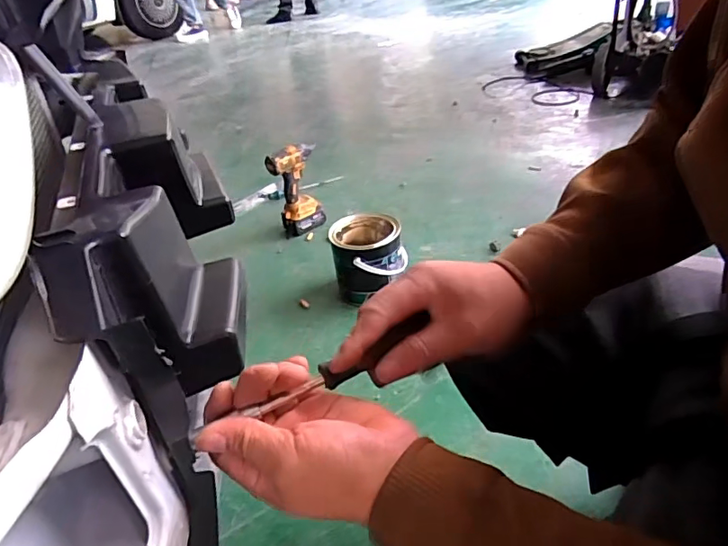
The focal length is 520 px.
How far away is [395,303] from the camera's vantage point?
36.8cm

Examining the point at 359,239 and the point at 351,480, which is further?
the point at 359,239

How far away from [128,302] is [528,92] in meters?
2.136

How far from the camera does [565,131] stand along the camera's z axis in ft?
5.835

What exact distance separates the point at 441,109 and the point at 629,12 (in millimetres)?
789

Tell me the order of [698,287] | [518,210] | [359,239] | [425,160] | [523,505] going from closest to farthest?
[523,505]
[698,287]
[359,239]
[518,210]
[425,160]

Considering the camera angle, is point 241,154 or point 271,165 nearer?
point 271,165

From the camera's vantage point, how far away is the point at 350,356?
1.188 feet

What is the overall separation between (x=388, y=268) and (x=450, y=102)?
4.638 feet

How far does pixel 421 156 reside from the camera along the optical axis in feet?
5.938

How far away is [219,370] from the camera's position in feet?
1.426

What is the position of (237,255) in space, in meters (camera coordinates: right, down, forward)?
(-0.333, -0.049, 1.354)

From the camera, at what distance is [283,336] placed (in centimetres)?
109.5

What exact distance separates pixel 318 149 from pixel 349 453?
1793 mm

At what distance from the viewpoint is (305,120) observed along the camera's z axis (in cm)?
228.8

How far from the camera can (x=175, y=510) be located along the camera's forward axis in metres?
0.319

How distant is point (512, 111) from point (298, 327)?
54.86 inches

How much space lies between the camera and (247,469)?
34.1cm

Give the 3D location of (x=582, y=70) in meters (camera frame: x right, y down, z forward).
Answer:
(0.936, -0.870, 2.181)

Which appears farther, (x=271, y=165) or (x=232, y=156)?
(x=232, y=156)

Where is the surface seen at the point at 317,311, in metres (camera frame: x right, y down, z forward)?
(-0.105, 0.085, 1.164)

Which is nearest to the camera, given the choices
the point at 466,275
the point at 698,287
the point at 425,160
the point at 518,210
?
the point at 466,275

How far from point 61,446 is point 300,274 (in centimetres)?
106.4
